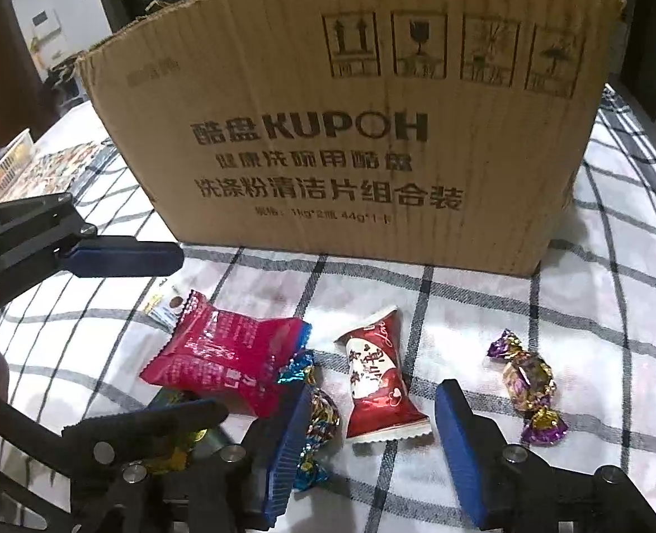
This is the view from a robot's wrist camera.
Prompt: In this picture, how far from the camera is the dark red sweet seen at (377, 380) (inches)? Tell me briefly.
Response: Maybe 5.2 inches.

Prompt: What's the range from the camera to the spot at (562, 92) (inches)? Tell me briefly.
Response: Around 3.2 inches.

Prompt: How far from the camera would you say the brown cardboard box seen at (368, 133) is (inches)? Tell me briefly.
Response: The camera is 4.8 inches from the brown cardboard box seen at (368, 133).

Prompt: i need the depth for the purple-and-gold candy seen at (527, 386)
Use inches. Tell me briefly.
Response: 4.6 inches, roughly.

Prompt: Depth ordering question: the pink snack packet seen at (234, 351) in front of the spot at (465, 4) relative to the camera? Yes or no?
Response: No

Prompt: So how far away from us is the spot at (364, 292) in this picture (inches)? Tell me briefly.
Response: Roughly 7.2 inches.

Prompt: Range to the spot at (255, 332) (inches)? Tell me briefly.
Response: Looks like 6.0 inches.

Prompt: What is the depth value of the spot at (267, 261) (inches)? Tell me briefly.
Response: Maybe 8.2 inches.

